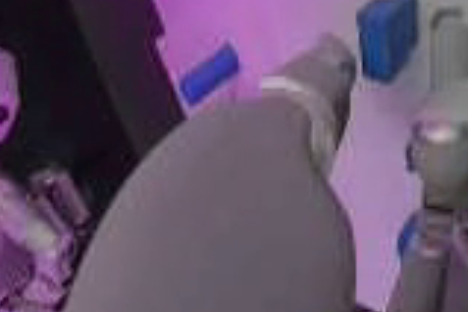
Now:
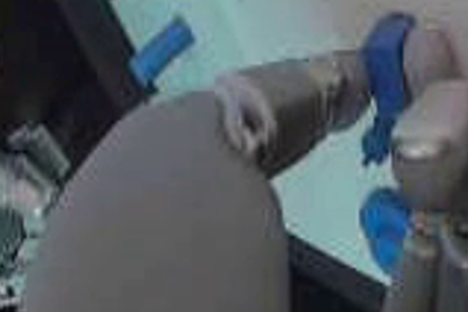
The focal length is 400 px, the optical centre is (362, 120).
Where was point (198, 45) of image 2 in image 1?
[244, 71]
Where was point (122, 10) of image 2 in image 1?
[164, 47]
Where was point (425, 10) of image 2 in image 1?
[461, 6]
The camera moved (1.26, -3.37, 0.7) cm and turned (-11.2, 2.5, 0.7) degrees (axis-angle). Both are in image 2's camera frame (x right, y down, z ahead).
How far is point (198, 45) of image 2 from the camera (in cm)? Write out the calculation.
In image 1: (244, 71)
Lens distortion: too large to triangulate
Estimated depth ≈ 23.2 cm
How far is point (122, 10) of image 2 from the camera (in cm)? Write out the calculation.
In image 1: (164, 47)
Lens distortion: too large to triangulate
Estimated depth ≈ 27.4 cm
